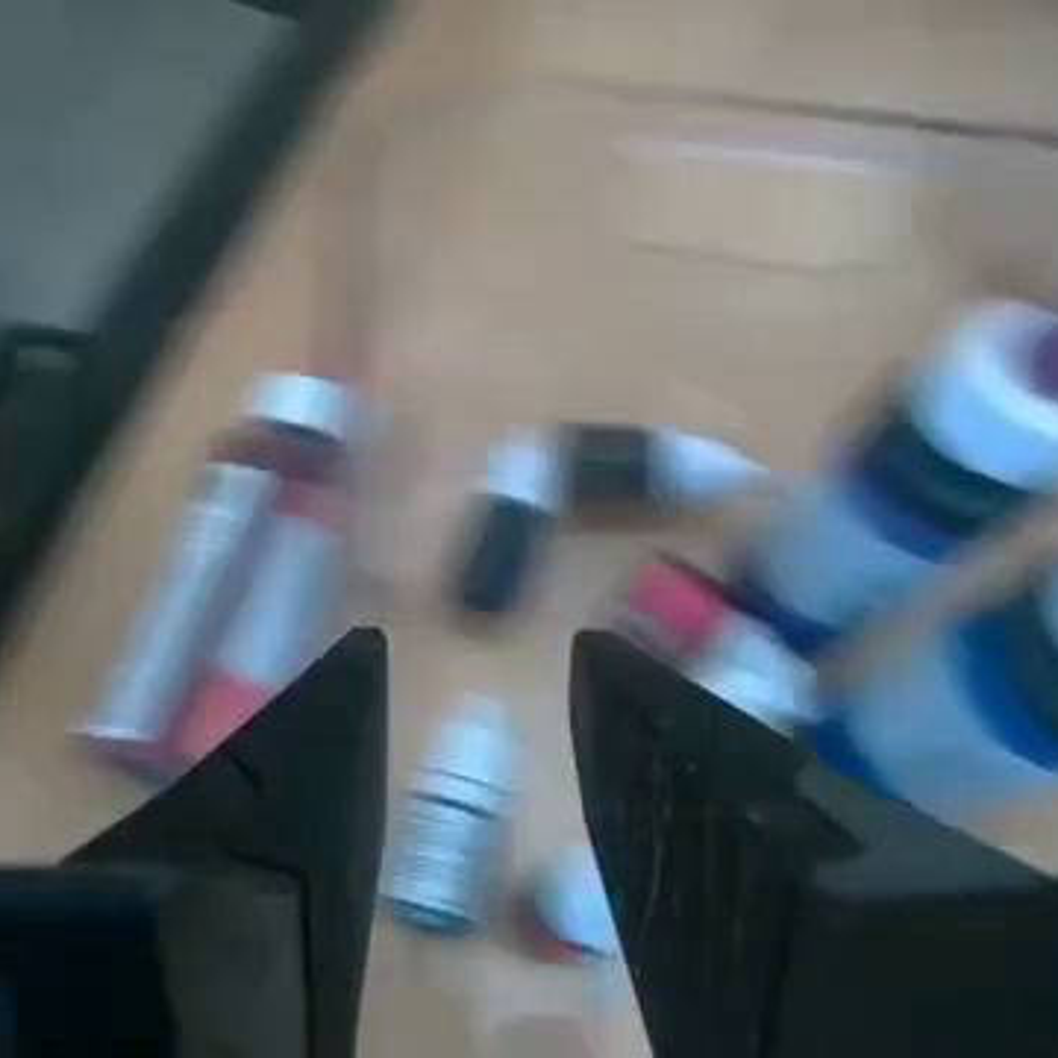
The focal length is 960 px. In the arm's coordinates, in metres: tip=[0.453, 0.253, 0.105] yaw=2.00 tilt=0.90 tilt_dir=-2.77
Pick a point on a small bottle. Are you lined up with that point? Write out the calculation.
Small bottle: pixel (456, 821)
Going straight down, the gripper lands at: (412, 867)
Error right in the picture ≈ 0.010 m
Error up in the picture ≈ 0.010 m
Picture right, in the arm's axes = (cos(yaw), sin(yaw)) = (cos(2.00), sin(2.00)) = (-0.416, 0.909)
Picture up, in the arm's axes = (-sin(yaw), cos(yaw)) = (-0.909, -0.416)
Move = error right · picture right + error up · picture up = 0.010 · (-0.416, 0.909) + 0.010 · (-0.909, -0.416) = (-0.013, 0.005) m
Goal = tip + move = (0.453, 0.253) + (-0.013, 0.005) = (0.440, 0.258) m
Length of the move = √((-0.013)² + 0.005²) = 0.014 m
Lined up (within 0.02 m)? 0.014 < 0.02, so yes
